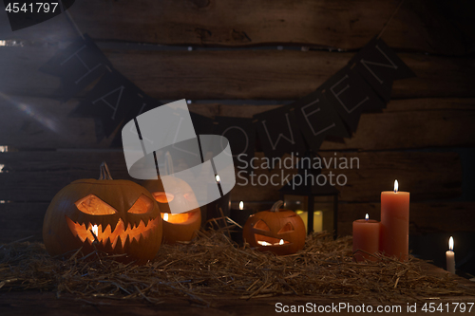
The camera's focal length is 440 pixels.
Distance, the black lantern seen at (312, 197) to the halloween banner seen at (239, 134)?
Answer:
1.2 ft
Work out how far the white candle seen at (450, 257) is from the camera's viewpoint.
Answer:
3.7 ft
Q: distance between the orange pillar candle seen at (395, 223) and the pumpkin with triangular eyes seen at (104, 219)?
Answer:
2.3 ft
Please estimate how far the white candle seen at (450, 257) lies from the spot at pixel (23, 60).
Answer:
4.6 ft
The orange pillar candle seen at (395, 223) vs the halloween banner seen at (239, 134): is the first one farther from the camera? (Y/N)
Answer:
N
